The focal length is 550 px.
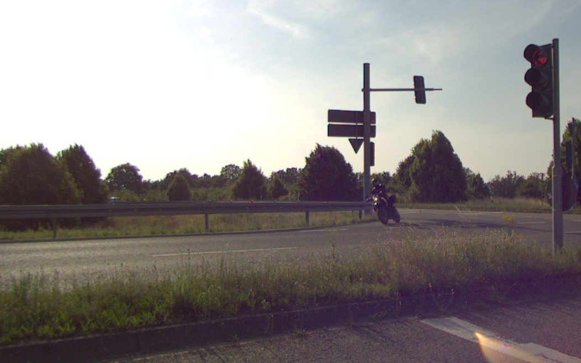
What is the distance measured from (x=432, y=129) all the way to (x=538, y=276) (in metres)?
52.0

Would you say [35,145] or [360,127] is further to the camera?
[35,145]

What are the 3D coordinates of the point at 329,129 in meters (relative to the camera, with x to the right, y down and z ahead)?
(1.98, -2.47, 26.92)

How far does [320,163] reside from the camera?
6617 centimetres

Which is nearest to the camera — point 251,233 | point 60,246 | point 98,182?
point 60,246

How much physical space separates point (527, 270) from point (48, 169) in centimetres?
3964

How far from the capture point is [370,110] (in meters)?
27.2

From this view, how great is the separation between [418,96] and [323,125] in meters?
5.32

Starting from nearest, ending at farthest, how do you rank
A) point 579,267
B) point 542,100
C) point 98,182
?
point 579,267 < point 542,100 < point 98,182

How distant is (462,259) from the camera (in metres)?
7.54

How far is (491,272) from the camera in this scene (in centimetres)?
710

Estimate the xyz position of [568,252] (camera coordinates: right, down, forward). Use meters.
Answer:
(4.18, 1.04, 7.80)

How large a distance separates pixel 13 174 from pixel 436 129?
127ft

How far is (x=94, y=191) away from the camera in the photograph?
58.9m

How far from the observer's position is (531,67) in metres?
8.45

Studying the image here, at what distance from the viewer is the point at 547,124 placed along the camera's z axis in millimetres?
8734

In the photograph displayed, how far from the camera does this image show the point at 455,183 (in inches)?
2158

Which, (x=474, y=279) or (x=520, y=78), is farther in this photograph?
(x=520, y=78)

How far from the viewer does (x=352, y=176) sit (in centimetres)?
6737

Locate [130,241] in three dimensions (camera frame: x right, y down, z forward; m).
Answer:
(-3.45, 1.26, 12.31)

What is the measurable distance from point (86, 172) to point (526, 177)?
53.0 metres

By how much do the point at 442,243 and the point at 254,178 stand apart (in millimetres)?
70721
